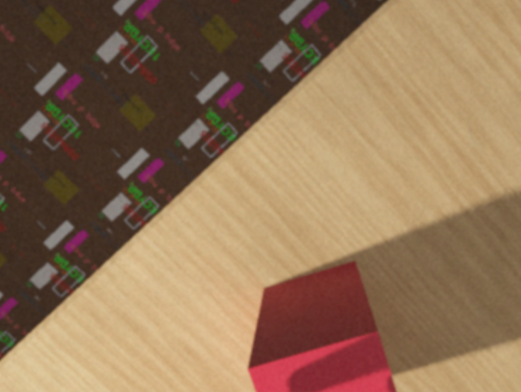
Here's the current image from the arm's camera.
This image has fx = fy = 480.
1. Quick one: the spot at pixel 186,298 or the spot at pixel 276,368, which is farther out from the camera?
the spot at pixel 186,298
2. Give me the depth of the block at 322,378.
approx. 10.9cm
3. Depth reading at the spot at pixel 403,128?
approx. 14.2cm
